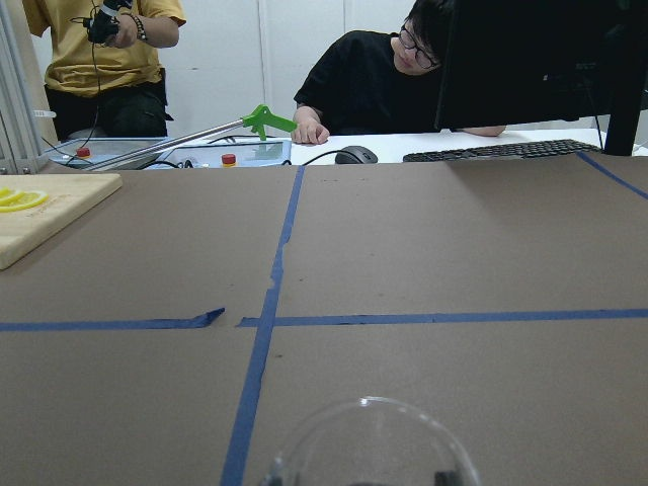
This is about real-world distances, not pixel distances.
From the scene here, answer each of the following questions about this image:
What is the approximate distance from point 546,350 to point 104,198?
507mm

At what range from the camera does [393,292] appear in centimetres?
35.6

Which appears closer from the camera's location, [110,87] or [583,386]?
[583,386]

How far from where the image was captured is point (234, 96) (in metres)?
2.459

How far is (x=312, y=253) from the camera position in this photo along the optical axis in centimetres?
42.1

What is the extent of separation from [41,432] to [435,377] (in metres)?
0.212

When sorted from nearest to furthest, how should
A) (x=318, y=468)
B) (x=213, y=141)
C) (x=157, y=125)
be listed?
(x=318, y=468)
(x=213, y=141)
(x=157, y=125)

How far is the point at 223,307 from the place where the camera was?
34.3 cm

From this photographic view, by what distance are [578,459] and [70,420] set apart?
253mm

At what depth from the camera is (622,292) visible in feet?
1.138

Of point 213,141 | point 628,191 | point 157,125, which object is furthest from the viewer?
point 157,125

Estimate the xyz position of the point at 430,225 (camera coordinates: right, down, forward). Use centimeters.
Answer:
(10.6, -1.6, 47.1)

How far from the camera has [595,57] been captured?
29.48 inches

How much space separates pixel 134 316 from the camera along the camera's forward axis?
1.100ft

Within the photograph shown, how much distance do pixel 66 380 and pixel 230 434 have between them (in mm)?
113

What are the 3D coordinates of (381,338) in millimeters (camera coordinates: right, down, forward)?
(36, 63, 303)

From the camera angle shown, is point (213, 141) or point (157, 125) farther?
point (157, 125)

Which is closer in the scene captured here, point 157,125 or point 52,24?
point 157,125

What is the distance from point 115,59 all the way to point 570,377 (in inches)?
68.55

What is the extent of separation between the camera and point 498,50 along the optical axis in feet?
2.265

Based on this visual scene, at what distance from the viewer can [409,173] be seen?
639 mm

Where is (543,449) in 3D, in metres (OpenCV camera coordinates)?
(0.103, 0.099, 0.221)
